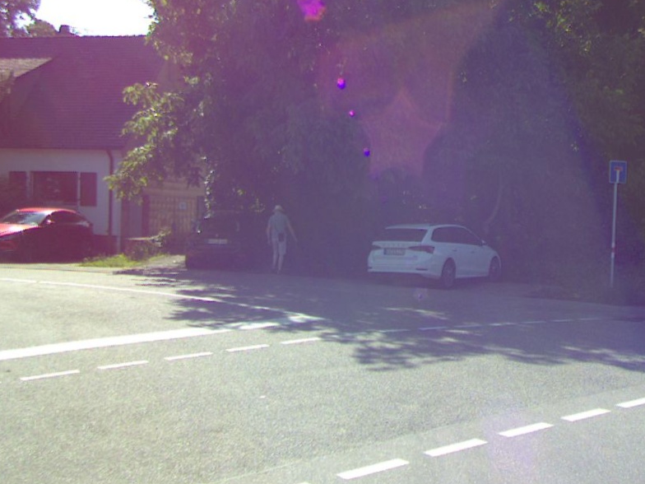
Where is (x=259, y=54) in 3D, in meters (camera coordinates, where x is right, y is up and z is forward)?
(-1.33, 3.91, 17.81)

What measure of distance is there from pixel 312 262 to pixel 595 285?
8312 mm

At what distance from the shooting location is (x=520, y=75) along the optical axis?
19927mm

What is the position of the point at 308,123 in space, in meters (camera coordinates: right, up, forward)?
(-0.27, 2.50, 17.96)

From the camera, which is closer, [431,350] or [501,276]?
[431,350]

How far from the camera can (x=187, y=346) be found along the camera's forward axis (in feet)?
29.9

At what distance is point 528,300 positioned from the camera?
15.1 m

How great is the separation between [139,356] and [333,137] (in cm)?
1003

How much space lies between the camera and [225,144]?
21.9 meters

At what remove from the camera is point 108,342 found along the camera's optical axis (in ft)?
31.1

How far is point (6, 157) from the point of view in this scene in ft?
99.9

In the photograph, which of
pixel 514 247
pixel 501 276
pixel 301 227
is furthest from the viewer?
pixel 301 227

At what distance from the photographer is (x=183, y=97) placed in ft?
71.5

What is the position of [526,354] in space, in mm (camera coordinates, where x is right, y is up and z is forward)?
(2174, -1148, 8560)

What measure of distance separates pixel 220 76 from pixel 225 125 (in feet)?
4.17

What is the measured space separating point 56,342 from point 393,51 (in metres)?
12.6

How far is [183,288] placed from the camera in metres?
15.2

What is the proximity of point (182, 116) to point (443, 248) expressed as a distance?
344 inches

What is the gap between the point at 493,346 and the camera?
9147 millimetres

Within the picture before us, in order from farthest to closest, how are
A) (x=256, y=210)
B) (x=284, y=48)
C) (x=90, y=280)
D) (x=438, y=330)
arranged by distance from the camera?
(x=256, y=210), (x=284, y=48), (x=90, y=280), (x=438, y=330)

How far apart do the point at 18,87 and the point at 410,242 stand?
1979cm

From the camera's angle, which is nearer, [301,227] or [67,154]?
[301,227]
